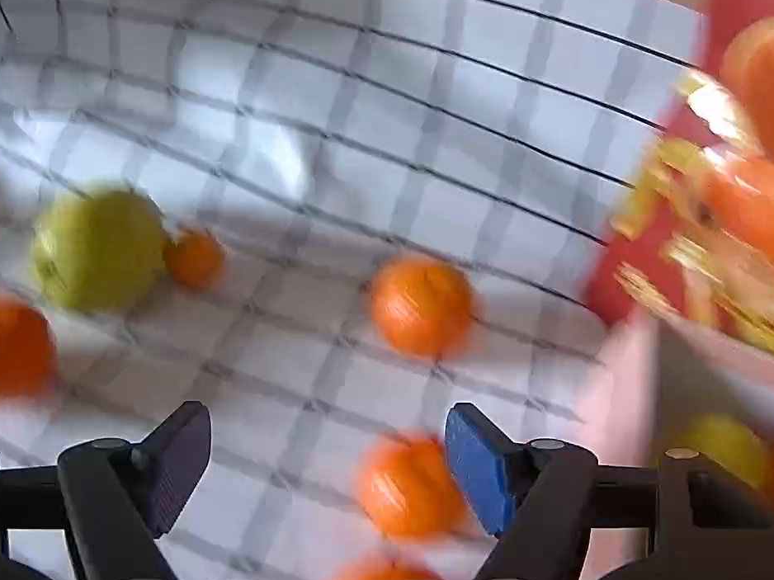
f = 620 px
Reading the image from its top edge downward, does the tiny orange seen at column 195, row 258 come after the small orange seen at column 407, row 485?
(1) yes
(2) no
2
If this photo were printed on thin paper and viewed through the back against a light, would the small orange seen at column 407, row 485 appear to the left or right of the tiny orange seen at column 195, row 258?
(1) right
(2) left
2
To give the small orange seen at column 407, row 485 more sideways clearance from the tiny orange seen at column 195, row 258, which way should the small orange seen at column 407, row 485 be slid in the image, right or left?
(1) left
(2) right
2
